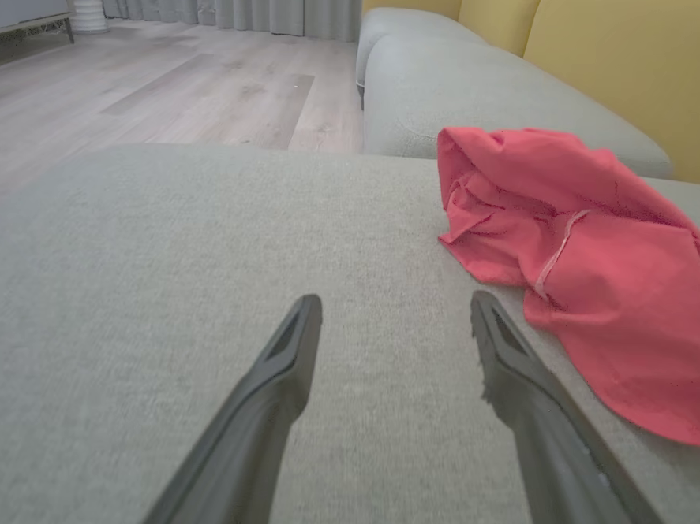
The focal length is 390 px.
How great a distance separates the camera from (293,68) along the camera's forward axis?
2451mm

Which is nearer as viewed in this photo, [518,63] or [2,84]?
[518,63]

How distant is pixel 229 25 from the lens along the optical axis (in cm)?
352.6

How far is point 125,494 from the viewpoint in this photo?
0.529ft

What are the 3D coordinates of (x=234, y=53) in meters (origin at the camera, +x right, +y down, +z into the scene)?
(-0.758, -1.392, 2.659)

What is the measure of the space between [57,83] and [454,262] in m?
2.279

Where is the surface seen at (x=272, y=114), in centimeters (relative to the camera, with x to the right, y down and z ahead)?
(-32.6, -63.4, 170.8)

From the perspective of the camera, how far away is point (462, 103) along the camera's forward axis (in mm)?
713

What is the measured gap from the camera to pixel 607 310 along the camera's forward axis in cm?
18.4

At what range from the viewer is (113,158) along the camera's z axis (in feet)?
1.334

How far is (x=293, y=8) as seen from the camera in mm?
3405

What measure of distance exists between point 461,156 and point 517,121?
48.8 centimetres

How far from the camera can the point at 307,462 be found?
17.0 cm

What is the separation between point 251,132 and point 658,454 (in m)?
1.564

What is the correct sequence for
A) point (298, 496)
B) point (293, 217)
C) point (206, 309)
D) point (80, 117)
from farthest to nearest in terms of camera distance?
1. point (80, 117)
2. point (293, 217)
3. point (206, 309)
4. point (298, 496)

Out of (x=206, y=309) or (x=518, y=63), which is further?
(x=518, y=63)

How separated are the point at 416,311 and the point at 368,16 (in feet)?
7.981

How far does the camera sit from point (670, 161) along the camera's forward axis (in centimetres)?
67.3

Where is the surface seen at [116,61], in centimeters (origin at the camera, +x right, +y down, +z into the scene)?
(-128.3, -110.8, 224.6)

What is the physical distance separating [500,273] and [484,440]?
0.113 meters

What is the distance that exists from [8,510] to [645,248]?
30.6 cm

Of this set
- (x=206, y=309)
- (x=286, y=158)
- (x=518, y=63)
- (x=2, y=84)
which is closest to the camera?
(x=206, y=309)

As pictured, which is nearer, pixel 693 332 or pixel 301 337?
pixel 301 337
